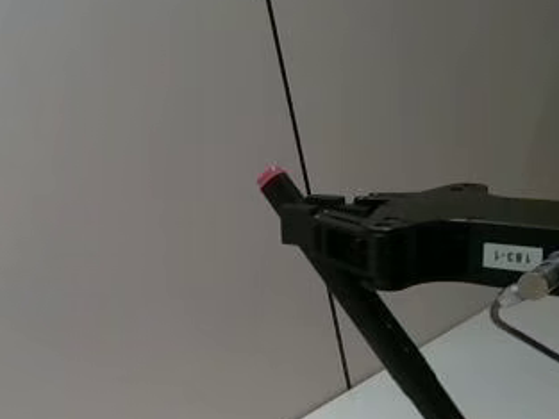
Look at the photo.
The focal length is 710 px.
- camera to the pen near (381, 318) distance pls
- 0.311 meters.
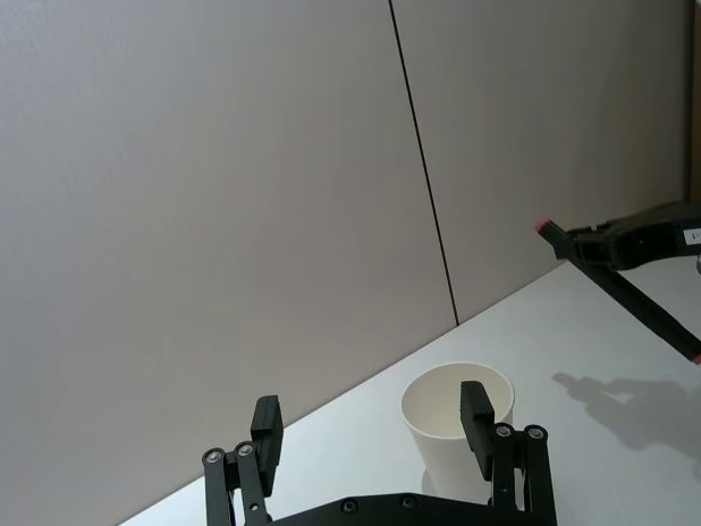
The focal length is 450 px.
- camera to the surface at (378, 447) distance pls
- 0.466 meters.
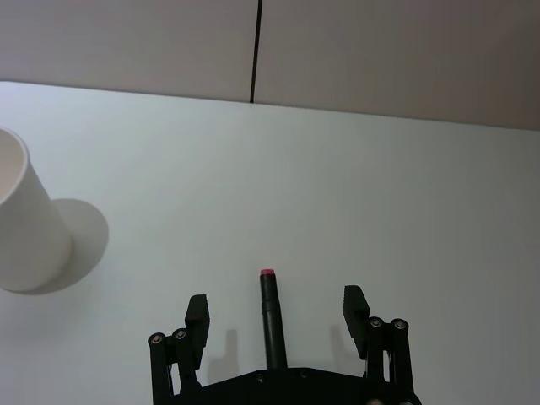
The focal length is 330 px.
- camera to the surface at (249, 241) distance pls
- 0.325 meters.
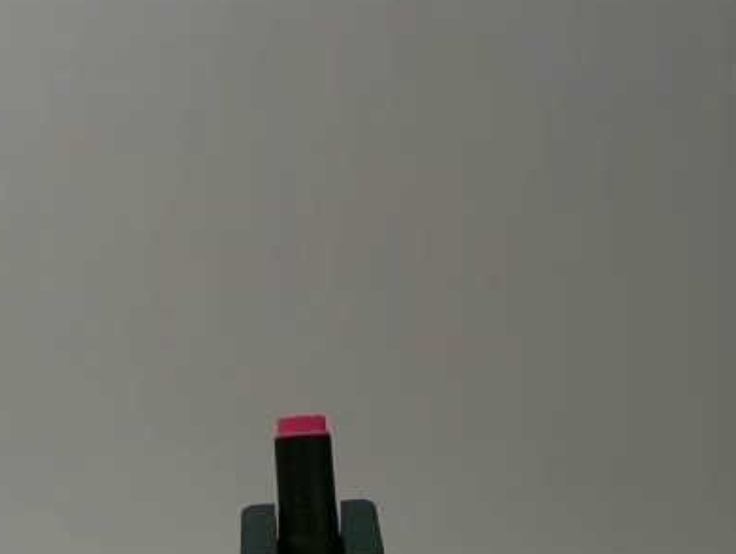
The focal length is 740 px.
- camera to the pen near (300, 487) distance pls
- 0.151 meters.
